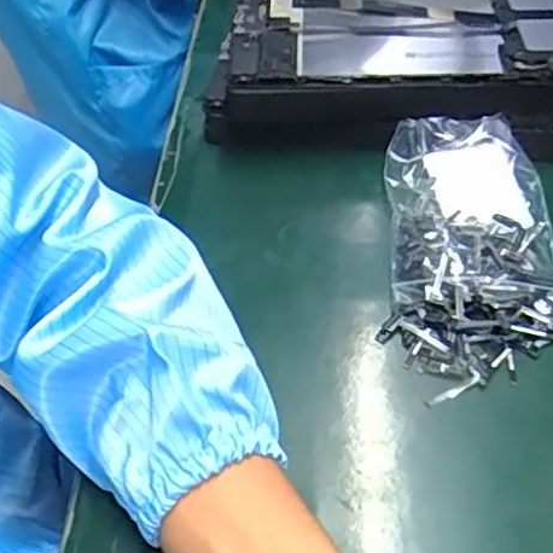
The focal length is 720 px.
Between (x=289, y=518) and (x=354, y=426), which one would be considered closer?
(x=289, y=518)

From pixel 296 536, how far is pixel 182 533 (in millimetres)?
44

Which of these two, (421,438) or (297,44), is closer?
(421,438)

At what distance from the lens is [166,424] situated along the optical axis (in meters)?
0.280

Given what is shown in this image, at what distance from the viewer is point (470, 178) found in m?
0.445

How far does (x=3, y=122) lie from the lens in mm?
328

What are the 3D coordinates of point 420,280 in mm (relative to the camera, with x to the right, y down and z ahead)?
(78, 2, 387)

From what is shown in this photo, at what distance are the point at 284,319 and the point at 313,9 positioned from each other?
0.241m

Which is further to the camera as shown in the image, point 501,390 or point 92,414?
point 501,390

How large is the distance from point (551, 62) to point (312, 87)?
0.509 feet

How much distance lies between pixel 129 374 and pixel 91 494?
67 millimetres

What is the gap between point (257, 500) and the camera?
0.896ft

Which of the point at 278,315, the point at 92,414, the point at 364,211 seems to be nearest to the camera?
the point at 92,414

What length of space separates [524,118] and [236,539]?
32.3cm

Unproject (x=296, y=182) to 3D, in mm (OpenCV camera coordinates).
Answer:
(13, -61, 464)

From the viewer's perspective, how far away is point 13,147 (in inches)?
12.61

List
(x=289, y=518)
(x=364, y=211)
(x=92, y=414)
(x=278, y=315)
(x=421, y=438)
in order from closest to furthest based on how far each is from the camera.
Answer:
(x=289, y=518)
(x=92, y=414)
(x=421, y=438)
(x=278, y=315)
(x=364, y=211)

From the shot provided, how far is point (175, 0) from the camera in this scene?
77.0cm

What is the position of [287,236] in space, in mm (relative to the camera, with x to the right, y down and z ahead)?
(7, -25, 435)

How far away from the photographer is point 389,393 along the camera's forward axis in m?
0.359

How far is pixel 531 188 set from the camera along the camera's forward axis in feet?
1.435

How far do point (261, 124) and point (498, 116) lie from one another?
0.151m

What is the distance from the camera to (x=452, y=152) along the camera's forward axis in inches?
17.83
